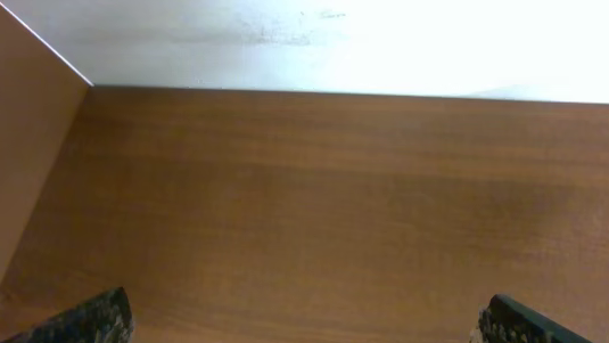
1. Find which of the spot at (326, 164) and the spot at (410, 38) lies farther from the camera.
The spot at (326, 164)
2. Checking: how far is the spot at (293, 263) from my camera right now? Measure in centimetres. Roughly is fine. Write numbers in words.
Fifty-five centimetres
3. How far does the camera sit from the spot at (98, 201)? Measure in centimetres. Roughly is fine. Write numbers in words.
Sixty-six centimetres
